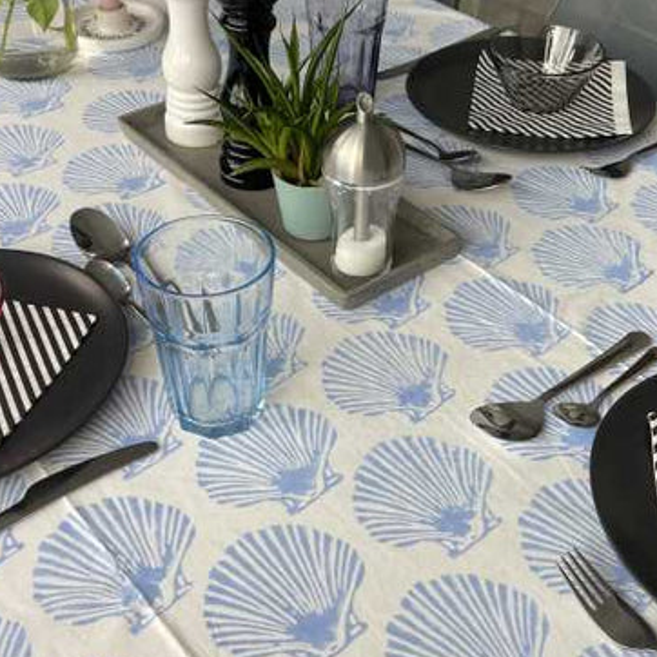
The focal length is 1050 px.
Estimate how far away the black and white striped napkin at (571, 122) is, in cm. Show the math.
Opposite edges: (471, 92), (630, 103)
Real size across the view: about 16.9 cm
Size in the image = sqrt((630 - 471)^2 + (103 - 92)^2) = 159 px
Distance = focal length * real size / size in the image = 1050 * 16.9 / 159 = 111.6 cm
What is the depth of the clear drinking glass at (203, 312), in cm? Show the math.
Opposite edges: (192, 215), (241, 430)
Real size across the view: about 15.6 cm
Size in the image = sqrt((241 - 192)^2 + (430 - 215)^2) = 221 px
Distance = focal length * real size / size in the image = 1050 * 15.6 / 221 = 74.1 cm
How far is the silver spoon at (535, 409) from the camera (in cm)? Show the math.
Opposite edges: (476, 426), (650, 340)
Real size across the view: about 14.1 cm
Size in the image = sqrt((650 - 476)^2 + (426 - 340)^2) = 194 px
Distance = focal length * real size / size in the image = 1050 * 14.1 / 194 = 76.3 cm
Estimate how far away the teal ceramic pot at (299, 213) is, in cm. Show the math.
Opposite edges: (311, 184), (311, 242)
Real size across the view: about 5.0 cm
Size in the image = 242 - 184 = 58 px
Distance = focal length * real size / size in the image = 1050 * 5.0 / 58 = 90.5 cm
